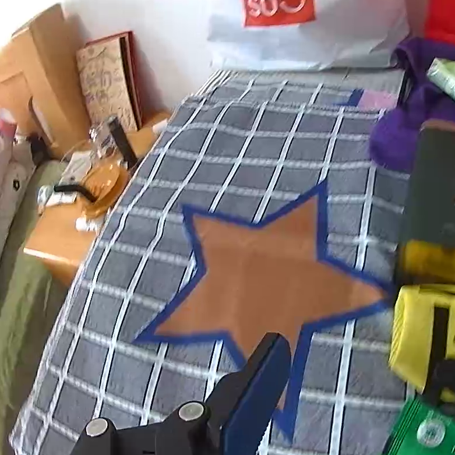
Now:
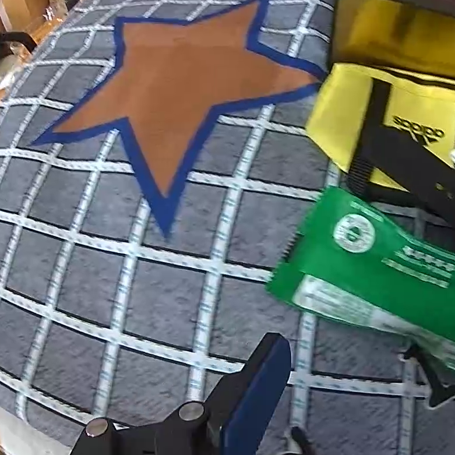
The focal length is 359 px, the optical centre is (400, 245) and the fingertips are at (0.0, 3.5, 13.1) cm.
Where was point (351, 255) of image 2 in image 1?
[429, 449]
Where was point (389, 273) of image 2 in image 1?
out of view
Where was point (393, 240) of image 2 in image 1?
out of view
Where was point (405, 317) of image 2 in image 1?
out of view
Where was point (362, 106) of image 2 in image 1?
[429, 336]
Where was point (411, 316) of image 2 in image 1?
out of view
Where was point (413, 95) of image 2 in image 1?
out of view
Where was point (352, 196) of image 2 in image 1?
[427, 405]
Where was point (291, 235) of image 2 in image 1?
[386, 437]
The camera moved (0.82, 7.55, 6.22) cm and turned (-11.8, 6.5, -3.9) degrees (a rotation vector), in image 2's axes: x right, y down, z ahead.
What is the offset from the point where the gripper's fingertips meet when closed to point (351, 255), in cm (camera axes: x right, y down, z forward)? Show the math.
Same point in image 1: (429, 449)
Lens distortion: too large to triangulate
Estimated depth ≈ 14.8 cm
Right of the camera = (x - centre x) × depth / focal length = (351 - 400) × 14.8 / 359 = -2.0 cm
Down from the camera = (y - centre y) × depth / focal length = (255 - 245) × 14.8 / 359 = 0.4 cm
Offset = (right, down, depth) - fingertips = (-2.0, 0.4, 14.8) - (0.0, 3.5, 13.1) = (-2.0, -3.1, 1.7) cm
If I closed now, would that point be between the fingertips? no
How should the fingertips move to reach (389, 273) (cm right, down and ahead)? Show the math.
Same point in image 1: out of view, so can't triangulate
Estimated depth ≈ 14.5 cm
Right of the camera = (x - centre x) × depth / focal length = (389 - 400) × 14.5 / 359 = -0.4 cm
Down from the camera = (y - centre y) × depth / focal length = (273 - 245) × 14.5 / 359 = 1.1 cm
Offset = (right, down, depth) - fingertips = (-0.4, 1.1, 14.5) - (0.0, 3.5, 13.1) = (-0.4, -2.4, 1.4) cm
If I closed now, would that point be between the fingertips? no
